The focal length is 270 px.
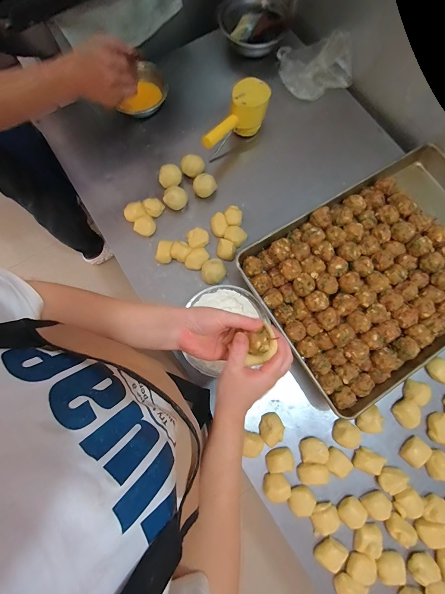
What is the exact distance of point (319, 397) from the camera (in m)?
0.586

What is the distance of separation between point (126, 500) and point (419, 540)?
0.645 m

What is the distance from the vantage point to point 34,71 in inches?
18.00

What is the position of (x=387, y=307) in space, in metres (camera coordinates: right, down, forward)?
(0.343, 0.021, 0.561)

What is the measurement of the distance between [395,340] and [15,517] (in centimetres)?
61.9

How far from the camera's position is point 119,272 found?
150.6 centimetres

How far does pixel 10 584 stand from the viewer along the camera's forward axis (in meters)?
0.138

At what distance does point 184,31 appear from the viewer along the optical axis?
31.28 inches

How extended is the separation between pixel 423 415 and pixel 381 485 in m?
0.176

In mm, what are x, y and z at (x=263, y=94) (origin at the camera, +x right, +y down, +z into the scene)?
(98, -488, 647)

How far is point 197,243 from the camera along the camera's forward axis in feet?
2.117

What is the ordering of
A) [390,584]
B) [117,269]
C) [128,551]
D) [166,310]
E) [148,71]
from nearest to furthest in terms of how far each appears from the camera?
1. [128,551]
2. [166,310]
3. [390,584]
4. [148,71]
5. [117,269]

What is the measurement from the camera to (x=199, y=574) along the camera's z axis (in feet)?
0.966

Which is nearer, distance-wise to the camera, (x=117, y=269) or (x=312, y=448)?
(x=312, y=448)

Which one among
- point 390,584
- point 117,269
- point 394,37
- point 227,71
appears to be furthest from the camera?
point 117,269

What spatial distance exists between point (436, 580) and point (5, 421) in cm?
76.9

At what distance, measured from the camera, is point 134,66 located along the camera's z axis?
50.3 centimetres

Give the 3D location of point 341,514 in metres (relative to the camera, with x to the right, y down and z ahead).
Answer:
(0.234, 0.426, 0.527)

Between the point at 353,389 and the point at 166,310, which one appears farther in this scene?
the point at 353,389

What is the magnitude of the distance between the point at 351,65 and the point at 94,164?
715mm

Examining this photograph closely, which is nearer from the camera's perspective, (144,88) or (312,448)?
(312,448)

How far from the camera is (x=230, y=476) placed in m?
0.348

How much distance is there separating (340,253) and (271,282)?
163 millimetres
